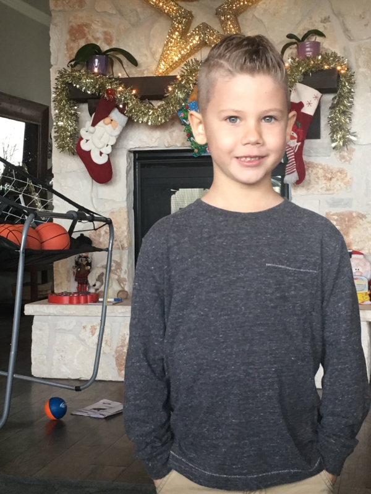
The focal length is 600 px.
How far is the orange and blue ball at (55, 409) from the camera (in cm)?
242.8
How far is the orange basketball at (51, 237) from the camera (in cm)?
247.7
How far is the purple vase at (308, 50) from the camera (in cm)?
303.3
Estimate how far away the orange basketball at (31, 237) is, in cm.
240.8
